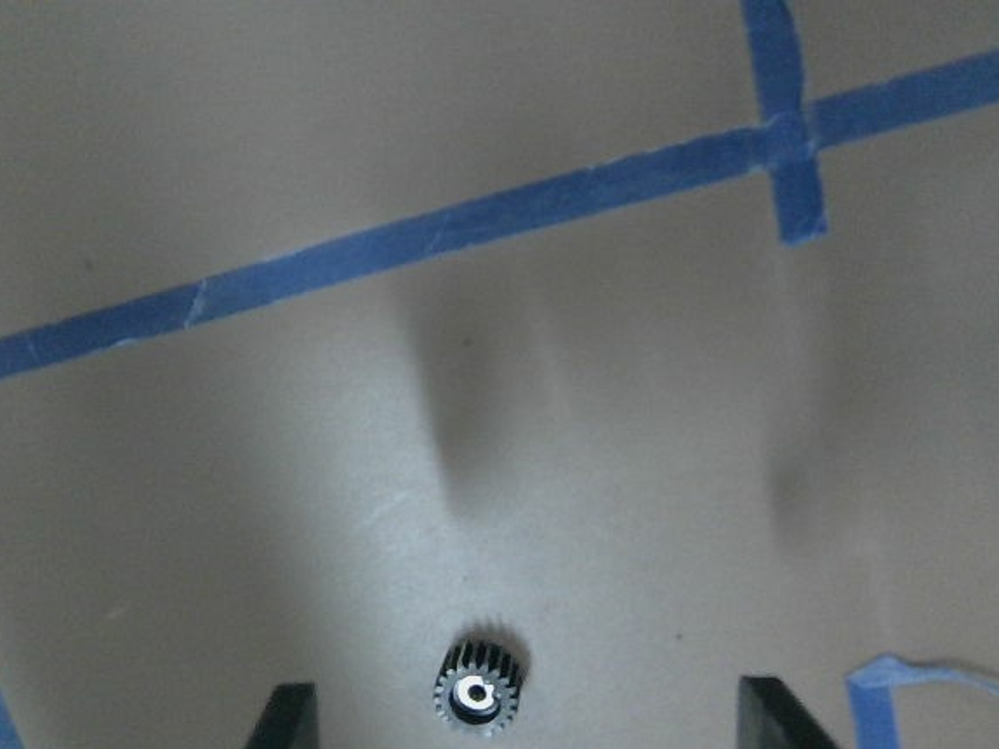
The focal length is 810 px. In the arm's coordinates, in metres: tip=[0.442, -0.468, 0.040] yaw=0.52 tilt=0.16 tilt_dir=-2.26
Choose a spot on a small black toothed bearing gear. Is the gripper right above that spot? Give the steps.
Small black toothed bearing gear: pixel (478, 687)
Where the gripper would land: (538, 615)
Gap right in the picture ≈ -0.015 m
Gap up in the picture ≈ -0.019 m
Picture right, in the arm's axes = (cos(yaw), sin(yaw)) = (cos(0.52), sin(0.52)) = (0.868, 0.497)
Picture up, in the arm's axes = (-sin(yaw), cos(yaw)) = (-0.497, 0.868)
Move = gap right × picture right + gap up × picture up = -0.015 × (0.868, 0.497) + (-0.019) × (-0.497, 0.868) = (-0.004, -0.024) m
Goal = tip + move = (0.442, -0.468) + (-0.004, -0.024) = (0.438, -0.492) m
Distance to move = √((-0.004)² + (-0.024)²) = 0.024 m
Lined up (within 0.02 m)? 0.024 ≥ 0.02, so no
